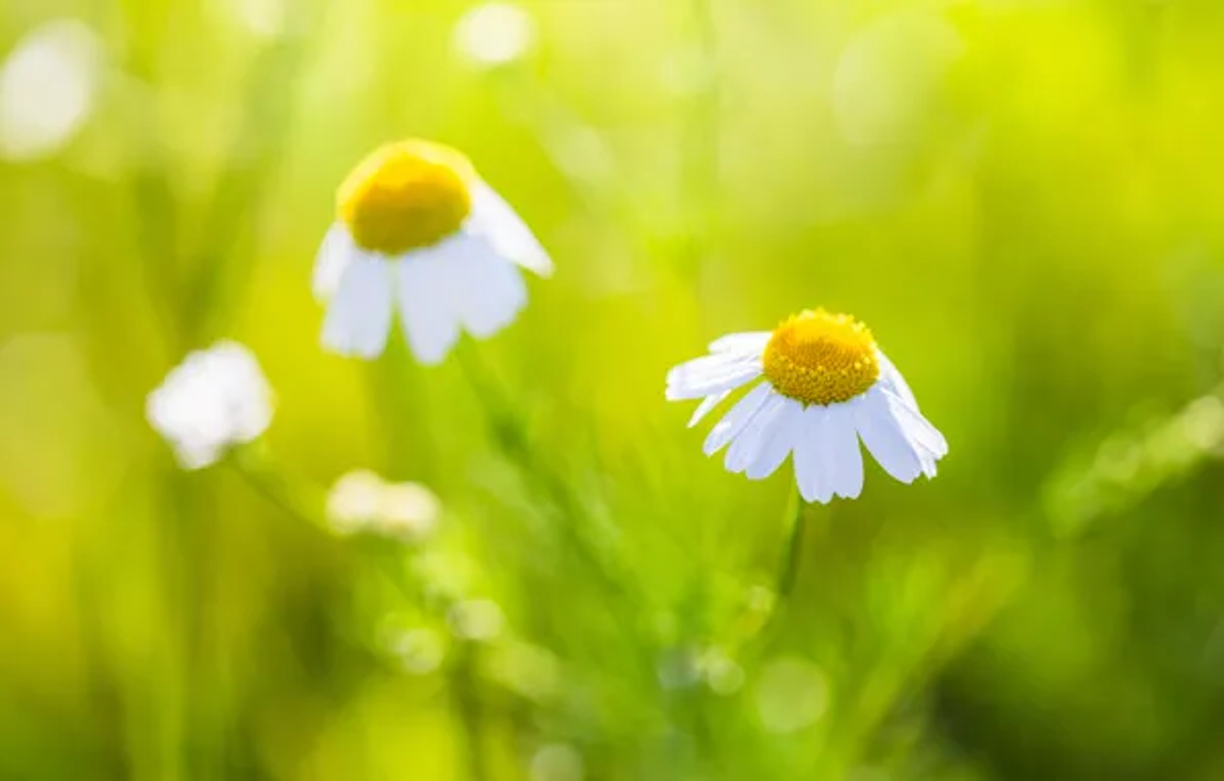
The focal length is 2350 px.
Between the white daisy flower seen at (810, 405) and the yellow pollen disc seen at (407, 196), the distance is four centimetres.
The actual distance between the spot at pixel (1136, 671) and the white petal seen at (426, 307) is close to nine centimetres.
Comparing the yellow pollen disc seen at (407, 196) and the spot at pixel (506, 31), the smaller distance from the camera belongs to the yellow pollen disc seen at (407, 196).
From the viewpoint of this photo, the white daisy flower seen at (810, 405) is fourteen centimetres away.
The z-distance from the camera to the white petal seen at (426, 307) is sixteen centimetres.
